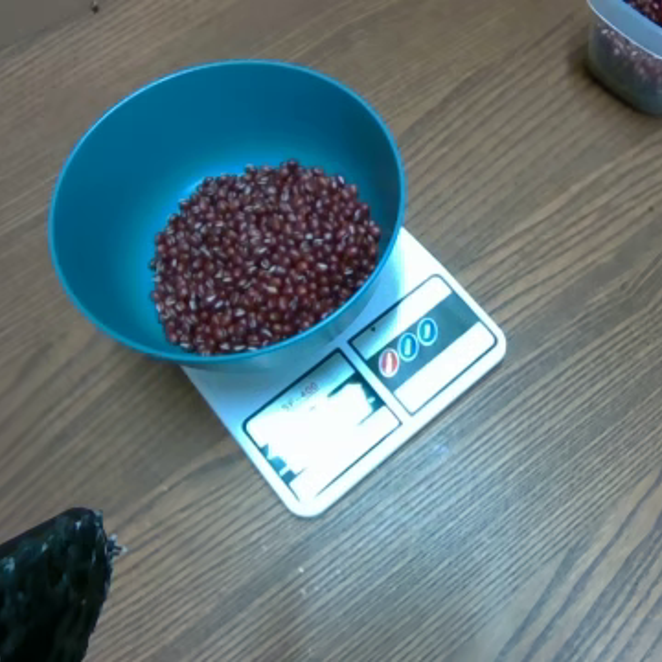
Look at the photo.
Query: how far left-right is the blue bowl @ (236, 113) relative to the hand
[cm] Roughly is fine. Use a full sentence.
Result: Seen from the wrist camera, the blue bowl @ (236, 113) is offset from the fingertips by 9 centimeters left.
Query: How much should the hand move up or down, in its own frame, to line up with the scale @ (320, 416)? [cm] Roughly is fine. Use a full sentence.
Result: The up/down move of the end effector in its own frame that lines it up with the scale @ (320, 416) is 11 centimeters down.
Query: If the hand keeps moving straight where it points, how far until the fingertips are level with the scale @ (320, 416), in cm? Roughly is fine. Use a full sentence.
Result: The forward distance from the fingertips along the gripper's axis to the scale @ (320, 416) is 20 centimeters.
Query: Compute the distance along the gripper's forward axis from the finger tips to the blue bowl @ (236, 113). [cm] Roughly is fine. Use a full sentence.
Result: Ignoring sideways offset, the blue bowl @ (236, 113) is ahead of the fingertips along the approach axis by 29 centimeters.
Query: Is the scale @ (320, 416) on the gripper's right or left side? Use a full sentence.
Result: To reach the scale @ (320, 416), the hand has to go left.
